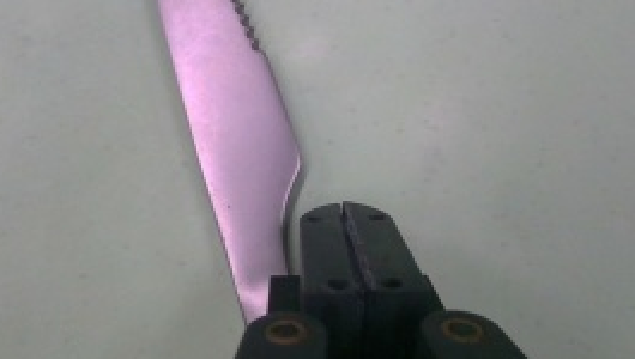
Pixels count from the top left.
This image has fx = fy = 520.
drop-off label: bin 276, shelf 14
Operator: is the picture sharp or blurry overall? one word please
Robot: blurry
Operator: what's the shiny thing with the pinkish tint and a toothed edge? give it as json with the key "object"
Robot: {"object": "knife"}
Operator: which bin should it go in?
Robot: bin 276
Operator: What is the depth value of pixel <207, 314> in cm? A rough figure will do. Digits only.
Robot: 11
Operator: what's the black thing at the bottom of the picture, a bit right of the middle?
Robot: the gripper's jaws
